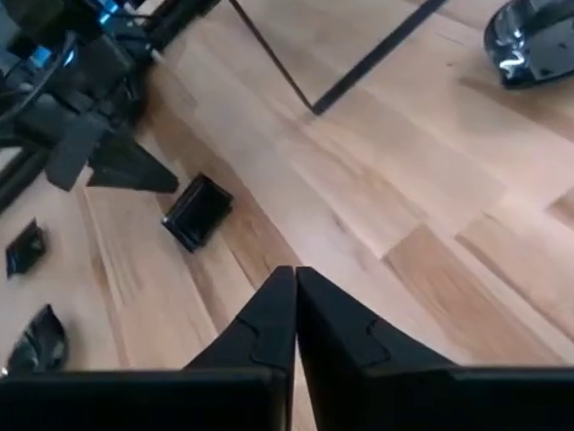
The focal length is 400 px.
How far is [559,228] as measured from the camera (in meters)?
0.238

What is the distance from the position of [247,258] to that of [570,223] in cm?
21.8

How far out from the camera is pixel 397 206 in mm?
292

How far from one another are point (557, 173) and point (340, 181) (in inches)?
5.51

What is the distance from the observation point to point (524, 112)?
277 millimetres

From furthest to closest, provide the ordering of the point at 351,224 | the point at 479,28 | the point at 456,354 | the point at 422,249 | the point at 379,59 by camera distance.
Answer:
the point at 379,59 → the point at 479,28 → the point at 351,224 → the point at 422,249 → the point at 456,354

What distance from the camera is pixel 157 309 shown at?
1.174 feet

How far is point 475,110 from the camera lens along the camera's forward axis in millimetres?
296

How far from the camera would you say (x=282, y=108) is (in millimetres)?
395

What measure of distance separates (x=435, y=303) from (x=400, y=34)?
24.2 cm

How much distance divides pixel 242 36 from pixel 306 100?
172 mm

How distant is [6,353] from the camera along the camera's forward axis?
1.438ft

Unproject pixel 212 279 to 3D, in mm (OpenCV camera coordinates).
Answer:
(-65, 55, 343)

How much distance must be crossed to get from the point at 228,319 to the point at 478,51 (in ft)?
0.926

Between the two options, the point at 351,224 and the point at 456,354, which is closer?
the point at 456,354

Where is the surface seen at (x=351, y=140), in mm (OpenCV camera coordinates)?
(52, -62, 338)

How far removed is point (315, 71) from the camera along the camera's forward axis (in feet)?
1.297

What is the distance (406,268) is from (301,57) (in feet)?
0.826

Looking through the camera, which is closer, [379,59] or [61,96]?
[61,96]

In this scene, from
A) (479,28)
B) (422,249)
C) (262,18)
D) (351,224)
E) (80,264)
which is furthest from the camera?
(262,18)

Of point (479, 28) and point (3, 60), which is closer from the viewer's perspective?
point (3, 60)

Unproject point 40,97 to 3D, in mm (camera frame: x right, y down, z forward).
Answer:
(-190, -91, 296)

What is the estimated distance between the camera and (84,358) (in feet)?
1.234
